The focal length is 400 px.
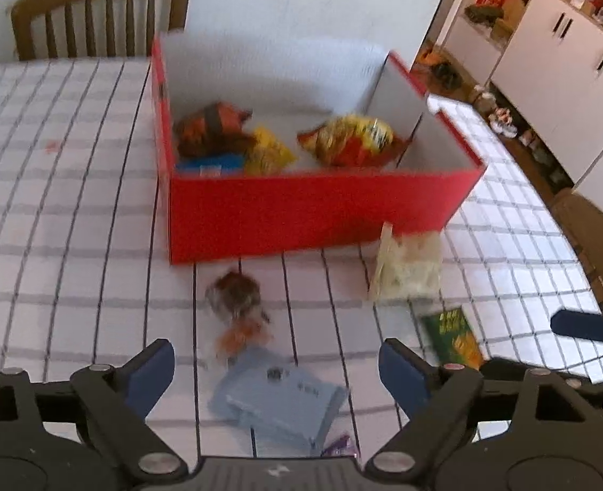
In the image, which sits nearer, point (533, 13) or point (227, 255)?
point (227, 255)

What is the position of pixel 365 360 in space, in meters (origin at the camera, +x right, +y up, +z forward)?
(0.052, -0.092, 0.312)

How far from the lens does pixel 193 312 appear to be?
0.299m

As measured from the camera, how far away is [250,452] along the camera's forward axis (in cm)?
24.7

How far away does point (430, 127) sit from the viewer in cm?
39.8

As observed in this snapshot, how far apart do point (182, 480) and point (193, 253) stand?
0.873 ft

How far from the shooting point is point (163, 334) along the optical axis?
0.926 ft

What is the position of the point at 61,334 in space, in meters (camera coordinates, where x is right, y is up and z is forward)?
(-0.180, -0.067, 0.257)

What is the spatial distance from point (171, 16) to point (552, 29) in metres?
2.122

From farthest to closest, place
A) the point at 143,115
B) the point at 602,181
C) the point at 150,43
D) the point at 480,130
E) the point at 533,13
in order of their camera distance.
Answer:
the point at 533,13 → the point at 602,181 → the point at 150,43 → the point at 480,130 → the point at 143,115

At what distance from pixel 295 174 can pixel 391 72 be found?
269 millimetres

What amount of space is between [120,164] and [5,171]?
131 millimetres

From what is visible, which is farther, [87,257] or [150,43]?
[150,43]

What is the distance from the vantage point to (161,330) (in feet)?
0.930

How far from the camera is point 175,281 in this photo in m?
0.311

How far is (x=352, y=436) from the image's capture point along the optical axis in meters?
0.270

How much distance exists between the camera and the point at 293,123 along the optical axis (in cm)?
47.1

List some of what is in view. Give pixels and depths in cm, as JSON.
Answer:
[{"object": "red box", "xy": [314, 209], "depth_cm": 30.4}, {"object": "pale packet", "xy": [407, 263], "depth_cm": 32.6}, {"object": "blue pouch", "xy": [279, 399], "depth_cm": 25.9}, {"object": "brown sweet", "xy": [235, 296], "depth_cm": 28.9}, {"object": "green packet", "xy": [452, 336], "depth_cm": 33.0}]
